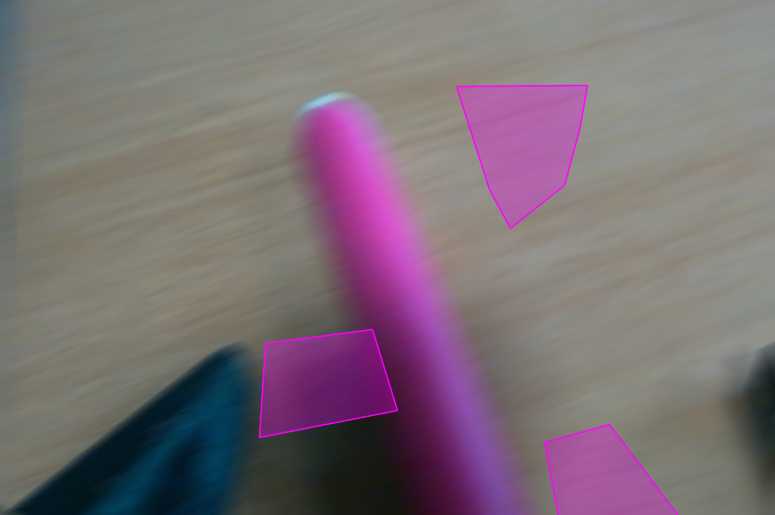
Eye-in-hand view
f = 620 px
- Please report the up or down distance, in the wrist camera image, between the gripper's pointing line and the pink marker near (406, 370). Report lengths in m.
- 0.005 meters up
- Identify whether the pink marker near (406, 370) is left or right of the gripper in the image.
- left
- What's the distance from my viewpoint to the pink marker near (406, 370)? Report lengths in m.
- approx. 0.096 meters
